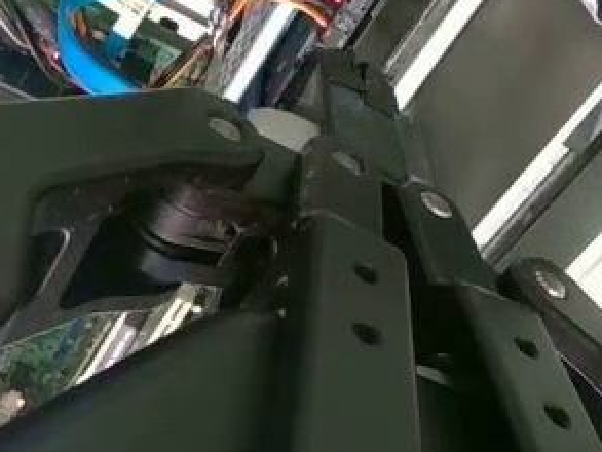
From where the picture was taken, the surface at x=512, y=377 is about 89mm away.
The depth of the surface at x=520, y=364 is 93mm.
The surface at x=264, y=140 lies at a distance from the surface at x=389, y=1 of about 99mm.
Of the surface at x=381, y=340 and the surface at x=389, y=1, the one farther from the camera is the surface at x=389, y=1.
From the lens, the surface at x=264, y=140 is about 125mm away.
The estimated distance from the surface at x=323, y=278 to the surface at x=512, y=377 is 23mm.
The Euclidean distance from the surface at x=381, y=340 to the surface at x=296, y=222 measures 25mm.
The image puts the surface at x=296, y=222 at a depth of 104mm.
